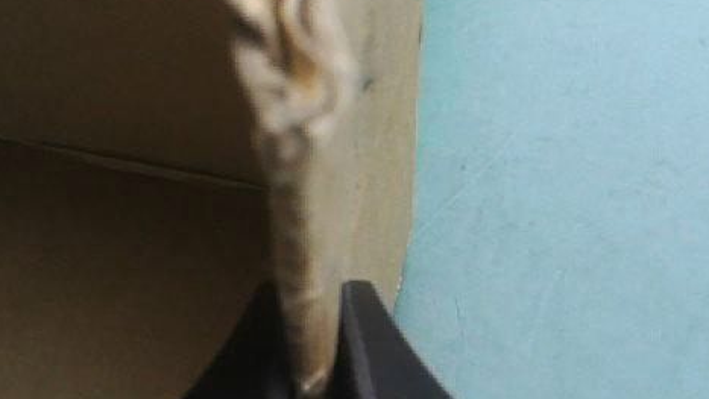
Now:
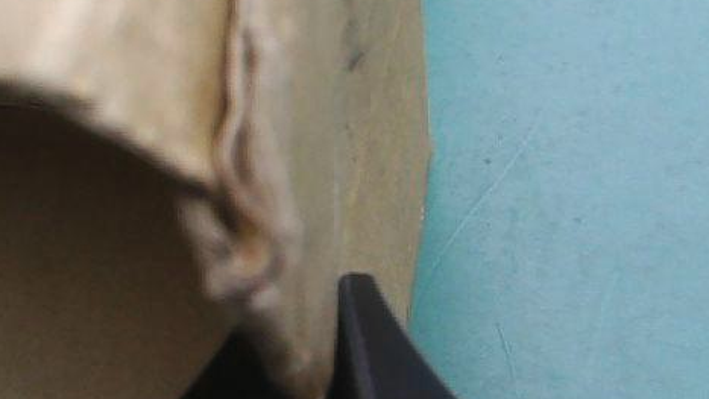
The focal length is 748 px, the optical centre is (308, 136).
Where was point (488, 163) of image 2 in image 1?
[462, 169]
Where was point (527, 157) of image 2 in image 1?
[496, 168]
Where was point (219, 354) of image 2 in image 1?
on the gripper
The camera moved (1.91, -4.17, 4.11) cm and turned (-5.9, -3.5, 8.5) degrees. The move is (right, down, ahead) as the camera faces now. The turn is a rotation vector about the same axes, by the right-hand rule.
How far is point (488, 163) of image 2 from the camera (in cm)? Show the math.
Same point in image 1: (462, 169)
Lens distortion: small
With the camera's turn undone = (462, 169) rotated by (5.9, 3.5, -8.5) degrees = (508, 65)
Disparity in y = 65 - 163 = -98 px
Pixels from centre = 65 - 136 = -71 px
Depth = (focal length * move down - pixels from centre * move ahead) / disparity = (748 * (-4.17) - (-71) * 4.11) / (-98) = (-3119.16 - (-291.81)) / (-98) = -2827.35 / (-98) = 28.9 cm
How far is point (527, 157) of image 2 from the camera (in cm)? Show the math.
Same point in image 1: (496, 168)
Lens distortion: small
With the camera's turn undone = (496, 168) rotated by (5.9, 3.5, -8.5) degrees = (543, 59)
Disparity in y = 59 - 157 = -98 px
Pixels from centre = 59 - 136 = -77 px
Depth = (focal length * move down - pixels from centre * move ahead) / disparity = (748 * (-4.17) - (-77) * 4.11) / (-98) = (-3119.16 - (-316.47)) / (-98) = -2802.69 / (-98) = 28.6 cm
